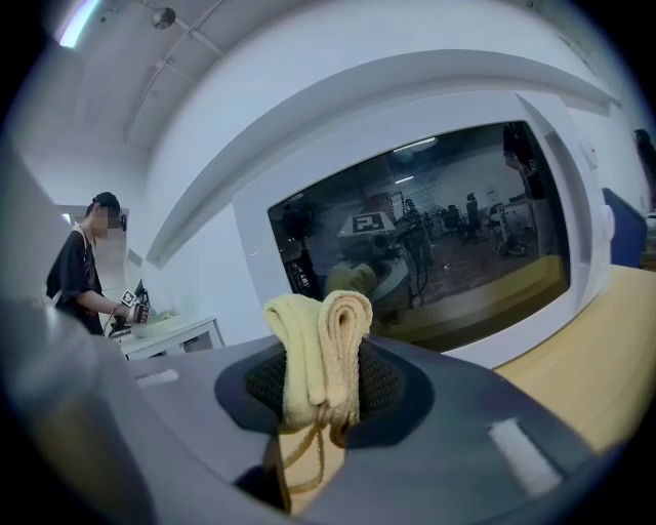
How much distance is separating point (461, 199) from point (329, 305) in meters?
0.12

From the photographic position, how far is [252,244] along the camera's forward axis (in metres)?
0.15

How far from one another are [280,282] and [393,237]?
108 mm

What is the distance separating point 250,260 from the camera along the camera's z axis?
0.498 feet

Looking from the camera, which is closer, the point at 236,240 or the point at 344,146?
the point at 344,146

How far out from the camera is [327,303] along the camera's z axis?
87mm

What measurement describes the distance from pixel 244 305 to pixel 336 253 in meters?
0.80

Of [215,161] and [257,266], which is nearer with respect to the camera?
[257,266]

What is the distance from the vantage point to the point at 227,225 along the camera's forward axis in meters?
0.75

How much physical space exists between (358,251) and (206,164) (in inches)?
33.84

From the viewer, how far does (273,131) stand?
0.54 m

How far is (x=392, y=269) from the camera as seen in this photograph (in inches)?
4.69

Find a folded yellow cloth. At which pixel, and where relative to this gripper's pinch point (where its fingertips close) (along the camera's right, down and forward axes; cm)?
[320, 353], offset (0.3, -0.1, -3.0)

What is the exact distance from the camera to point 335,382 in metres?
0.07

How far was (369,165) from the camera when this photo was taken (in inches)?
4.19

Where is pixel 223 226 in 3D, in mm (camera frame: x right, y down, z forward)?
(-579, -176, 758)

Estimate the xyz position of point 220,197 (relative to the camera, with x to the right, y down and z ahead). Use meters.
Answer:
(-0.621, -0.350, 0.759)

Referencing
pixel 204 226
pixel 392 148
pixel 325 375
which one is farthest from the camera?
pixel 204 226
